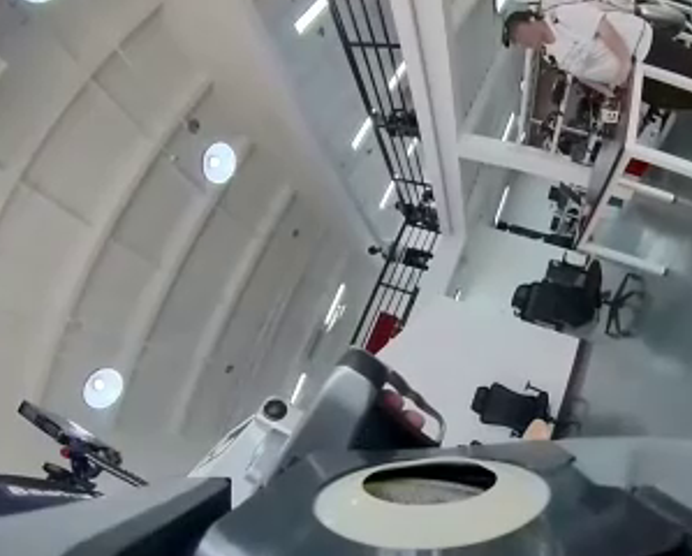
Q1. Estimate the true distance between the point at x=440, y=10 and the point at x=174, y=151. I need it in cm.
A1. Roughly 416.7cm

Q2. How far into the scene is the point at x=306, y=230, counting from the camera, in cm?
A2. Roughly 793.4cm

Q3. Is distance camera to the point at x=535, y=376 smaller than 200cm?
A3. No

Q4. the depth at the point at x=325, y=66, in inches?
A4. Roughly 229.2in

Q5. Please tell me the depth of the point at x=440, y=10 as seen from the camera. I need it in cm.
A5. Roughly 276.7cm

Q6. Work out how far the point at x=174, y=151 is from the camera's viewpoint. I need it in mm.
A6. Roughly 5154mm

